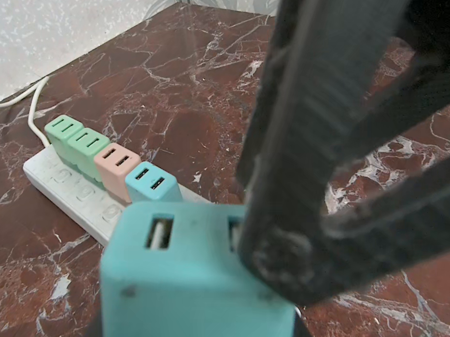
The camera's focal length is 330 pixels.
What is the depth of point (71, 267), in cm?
29.4
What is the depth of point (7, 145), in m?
0.449
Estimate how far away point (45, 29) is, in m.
0.611
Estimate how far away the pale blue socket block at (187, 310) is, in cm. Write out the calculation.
Real span ≈ 3.8 cm
Edges: (101, 310), (294, 311)
Apparent span = √((294 − 101)² + (311 − 310)²) = 193 px
Depth = focal length × real span / apparent span = 330 × 3.8 / 193 = 6.5 cm
